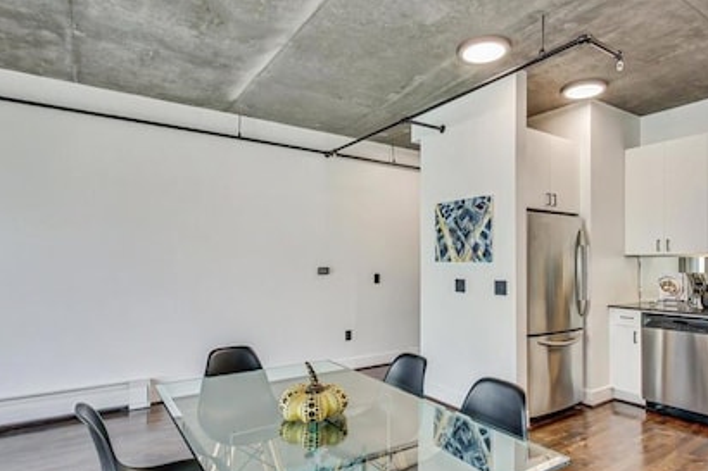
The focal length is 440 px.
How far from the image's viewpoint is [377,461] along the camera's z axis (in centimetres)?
164

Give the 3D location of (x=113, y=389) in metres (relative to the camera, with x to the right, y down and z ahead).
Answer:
(-2.20, 1.44, 4.09)

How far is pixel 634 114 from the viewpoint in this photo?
4.63m

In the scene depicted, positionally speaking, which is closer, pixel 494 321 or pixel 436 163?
pixel 494 321

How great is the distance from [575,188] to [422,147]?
1590mm

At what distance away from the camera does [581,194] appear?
13.6 feet

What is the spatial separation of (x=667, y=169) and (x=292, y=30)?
11.9ft

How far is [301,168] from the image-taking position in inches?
210

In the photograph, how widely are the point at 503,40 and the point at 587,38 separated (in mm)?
555

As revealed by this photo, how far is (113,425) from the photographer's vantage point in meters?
3.74

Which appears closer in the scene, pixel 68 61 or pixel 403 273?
pixel 68 61

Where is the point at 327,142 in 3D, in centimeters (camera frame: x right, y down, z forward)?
(-30, -111, 555)

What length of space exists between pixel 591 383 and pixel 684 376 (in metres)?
0.76

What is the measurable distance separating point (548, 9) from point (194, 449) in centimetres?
309

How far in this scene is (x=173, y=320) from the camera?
4.47 metres

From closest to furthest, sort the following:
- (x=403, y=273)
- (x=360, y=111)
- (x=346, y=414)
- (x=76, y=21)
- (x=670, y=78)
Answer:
(x=346, y=414) < (x=76, y=21) < (x=670, y=78) < (x=360, y=111) < (x=403, y=273)

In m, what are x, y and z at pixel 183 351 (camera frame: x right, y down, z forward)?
(-1.71, 1.20, 4.48)

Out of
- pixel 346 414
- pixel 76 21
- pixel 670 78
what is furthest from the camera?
pixel 670 78

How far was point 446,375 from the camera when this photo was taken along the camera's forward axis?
408cm

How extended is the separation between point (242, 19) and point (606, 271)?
384 centimetres

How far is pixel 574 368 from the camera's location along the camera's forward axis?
3810mm

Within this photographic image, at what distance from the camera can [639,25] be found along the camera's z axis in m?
2.96

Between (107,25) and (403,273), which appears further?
(403,273)
